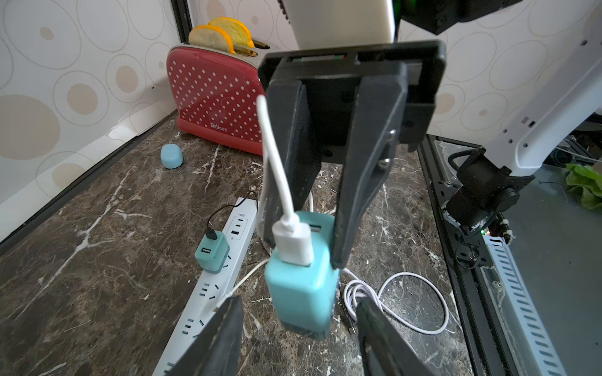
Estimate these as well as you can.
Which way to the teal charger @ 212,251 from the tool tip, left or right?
left
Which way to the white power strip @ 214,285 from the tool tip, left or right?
left
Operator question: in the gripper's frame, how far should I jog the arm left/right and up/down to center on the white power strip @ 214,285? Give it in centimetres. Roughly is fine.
left by 12 centimetres, down by 16 centimetres
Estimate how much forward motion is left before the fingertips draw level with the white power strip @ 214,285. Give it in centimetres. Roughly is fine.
about 14 centimetres
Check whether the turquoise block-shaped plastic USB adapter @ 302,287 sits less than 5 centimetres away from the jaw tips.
yes
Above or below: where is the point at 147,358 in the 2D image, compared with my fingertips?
below
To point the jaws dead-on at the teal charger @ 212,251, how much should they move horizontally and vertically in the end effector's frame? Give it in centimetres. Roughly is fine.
left by 11 centimetres, down by 11 centimetres
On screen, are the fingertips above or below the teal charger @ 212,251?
below
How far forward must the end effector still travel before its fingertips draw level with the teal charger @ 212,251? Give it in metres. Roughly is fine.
about 0.15 metres
